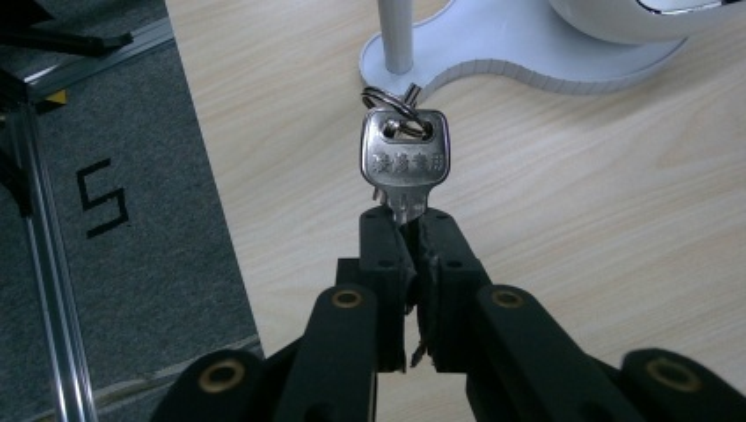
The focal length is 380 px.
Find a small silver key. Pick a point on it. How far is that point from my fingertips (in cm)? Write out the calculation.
Where the fingertips would meet: pixel (405, 236), depth ≈ 11.4 cm
Small silver key: pixel (405, 162), depth ≈ 11.6 cm
Ahead = object depth − fingertip depth = 11.6 − 11.4 = 0.2 cm
Right of the fingertips ≈ 0.0 cm
Down from the fingertips ≈ -2.2 cm
Straight-line distance = √(ahead² + right² + down²) = √(0.2² + 0.0² + (-2.2)²) = 2.2 cm
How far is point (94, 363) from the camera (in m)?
0.899
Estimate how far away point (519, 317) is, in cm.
6.5
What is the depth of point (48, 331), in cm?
91.4
